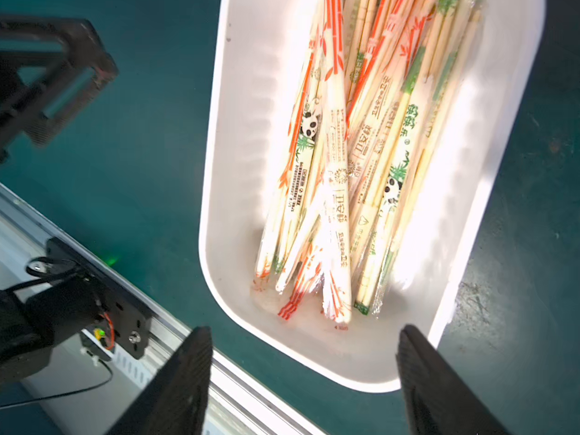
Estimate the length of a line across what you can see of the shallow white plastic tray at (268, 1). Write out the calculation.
Physical span ≈ 16.2 cm
Edges: (213, 83), (495, 173)
Span in pixels = √((495 − 213)² + (173 − 83)²) = 296 px
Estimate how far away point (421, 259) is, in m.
0.221
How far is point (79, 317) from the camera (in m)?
0.370
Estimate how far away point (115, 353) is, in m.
0.417
